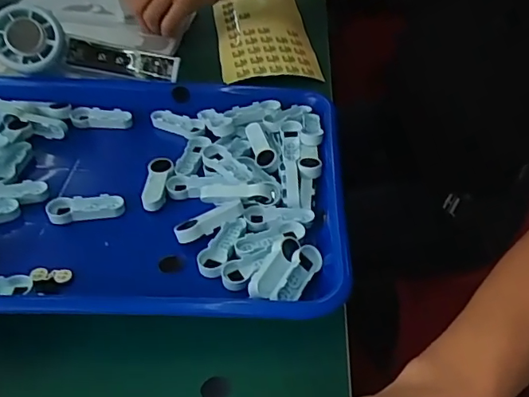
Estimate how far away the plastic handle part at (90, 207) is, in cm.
37.7
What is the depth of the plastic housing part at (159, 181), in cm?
39.9
